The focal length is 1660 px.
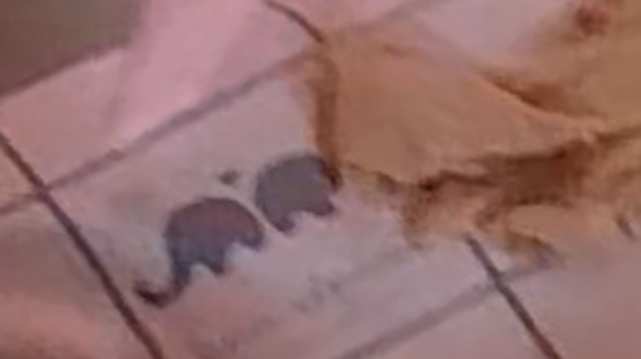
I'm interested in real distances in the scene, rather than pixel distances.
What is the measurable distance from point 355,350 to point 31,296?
0.487 feet

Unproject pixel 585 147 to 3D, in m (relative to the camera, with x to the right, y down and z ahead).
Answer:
(0.122, -0.015, 0.766)

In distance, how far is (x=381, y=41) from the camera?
0.802 metres

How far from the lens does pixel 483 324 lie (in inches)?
29.78

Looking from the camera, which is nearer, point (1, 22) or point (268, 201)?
point (268, 201)

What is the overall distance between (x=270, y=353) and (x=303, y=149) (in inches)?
3.93

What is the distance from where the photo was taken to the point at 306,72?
0.798m

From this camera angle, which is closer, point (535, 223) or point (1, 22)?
point (535, 223)

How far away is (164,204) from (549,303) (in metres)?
0.184

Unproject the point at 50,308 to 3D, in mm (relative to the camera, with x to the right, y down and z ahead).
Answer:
(-121, 58, 748)

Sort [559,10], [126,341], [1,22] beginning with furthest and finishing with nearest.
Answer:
[1,22]
[559,10]
[126,341]

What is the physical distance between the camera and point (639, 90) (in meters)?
0.794

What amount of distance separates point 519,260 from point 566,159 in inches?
2.04

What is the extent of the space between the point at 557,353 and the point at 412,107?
13.2cm

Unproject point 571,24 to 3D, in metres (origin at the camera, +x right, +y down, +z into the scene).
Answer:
(0.123, -0.076, 0.817)

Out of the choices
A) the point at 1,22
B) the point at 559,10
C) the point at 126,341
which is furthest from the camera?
the point at 1,22

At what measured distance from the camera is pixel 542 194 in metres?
0.760

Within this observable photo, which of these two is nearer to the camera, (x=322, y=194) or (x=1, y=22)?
(x=322, y=194)

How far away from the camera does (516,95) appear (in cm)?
77.4

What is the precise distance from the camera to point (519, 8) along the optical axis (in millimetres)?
819

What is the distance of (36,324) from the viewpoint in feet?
2.443

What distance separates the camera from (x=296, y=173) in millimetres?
779

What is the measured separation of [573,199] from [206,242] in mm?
169
